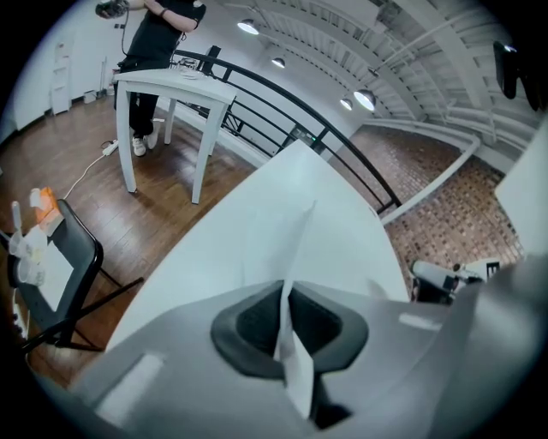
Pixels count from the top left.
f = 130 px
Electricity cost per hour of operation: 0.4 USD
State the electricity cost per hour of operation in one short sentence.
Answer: The electricity cost is 0.4 USD per hour of operation.
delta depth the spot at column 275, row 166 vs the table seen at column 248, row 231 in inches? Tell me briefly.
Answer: Roughly 4.3 inches farther from the camera.
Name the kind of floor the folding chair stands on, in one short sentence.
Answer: It stands on a brown wooden floor.
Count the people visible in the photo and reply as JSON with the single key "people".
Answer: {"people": 1}
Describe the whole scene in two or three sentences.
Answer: A wide-angle view from a gripper looks over a white surface in a room with a brown floor, a brick wall and a white beamed ceiling with lamps. A person in dark clothes stands behind a white table near a black railing. A black folding chair with several items on it is at the left.
